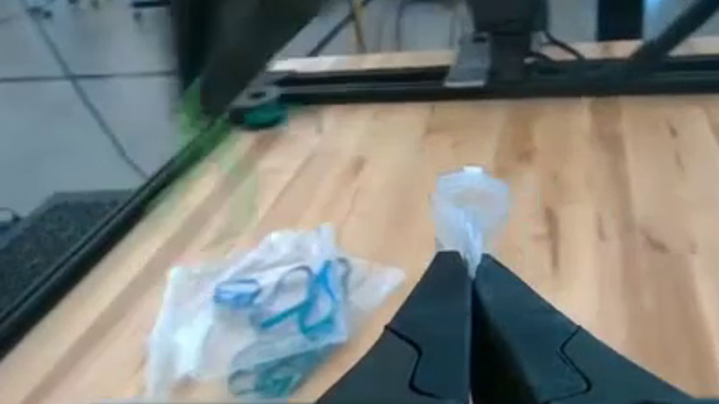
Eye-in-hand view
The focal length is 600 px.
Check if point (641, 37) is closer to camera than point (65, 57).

yes

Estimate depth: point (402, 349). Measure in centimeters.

I'd estimate 6.8 cm.

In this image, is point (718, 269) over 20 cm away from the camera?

yes

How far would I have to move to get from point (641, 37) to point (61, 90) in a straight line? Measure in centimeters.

That's roughly 326.5 cm.

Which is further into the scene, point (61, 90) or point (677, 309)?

I think point (61, 90).

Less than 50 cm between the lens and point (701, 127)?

no

